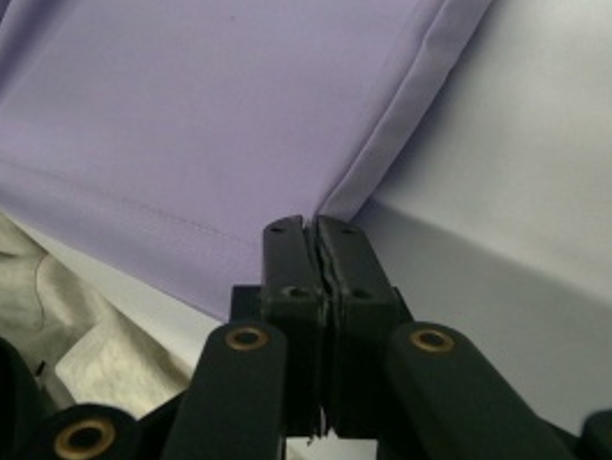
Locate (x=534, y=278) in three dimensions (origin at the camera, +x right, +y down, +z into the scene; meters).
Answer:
(0.051, 0.011, 0.117)

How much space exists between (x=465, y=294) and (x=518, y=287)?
1.1cm

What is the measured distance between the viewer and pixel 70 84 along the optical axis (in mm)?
204

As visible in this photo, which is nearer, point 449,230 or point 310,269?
point 310,269

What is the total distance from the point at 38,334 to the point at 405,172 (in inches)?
10.04

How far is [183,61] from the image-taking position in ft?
0.58

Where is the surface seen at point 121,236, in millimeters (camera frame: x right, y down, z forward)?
(-63, 2, 167)

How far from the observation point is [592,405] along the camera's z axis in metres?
0.11

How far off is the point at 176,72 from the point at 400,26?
8.6 centimetres

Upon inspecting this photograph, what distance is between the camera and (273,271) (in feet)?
0.28

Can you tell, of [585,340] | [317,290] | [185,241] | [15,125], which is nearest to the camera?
[317,290]

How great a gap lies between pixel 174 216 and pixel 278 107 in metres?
0.05

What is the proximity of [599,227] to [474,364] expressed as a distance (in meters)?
0.07

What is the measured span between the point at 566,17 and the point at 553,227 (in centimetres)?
5.5

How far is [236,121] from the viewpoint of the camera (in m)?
0.16

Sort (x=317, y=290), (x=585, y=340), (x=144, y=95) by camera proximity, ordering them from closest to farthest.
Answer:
(x=317, y=290), (x=585, y=340), (x=144, y=95)

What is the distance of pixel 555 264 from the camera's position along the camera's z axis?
116 mm

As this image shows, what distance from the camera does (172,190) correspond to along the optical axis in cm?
16.5

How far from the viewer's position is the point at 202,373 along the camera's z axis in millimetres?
63

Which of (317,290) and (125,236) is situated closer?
(317,290)

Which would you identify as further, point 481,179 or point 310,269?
point 481,179

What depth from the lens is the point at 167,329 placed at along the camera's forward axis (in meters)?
0.16

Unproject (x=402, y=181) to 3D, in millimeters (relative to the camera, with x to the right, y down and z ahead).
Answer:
(22, -11, 120)
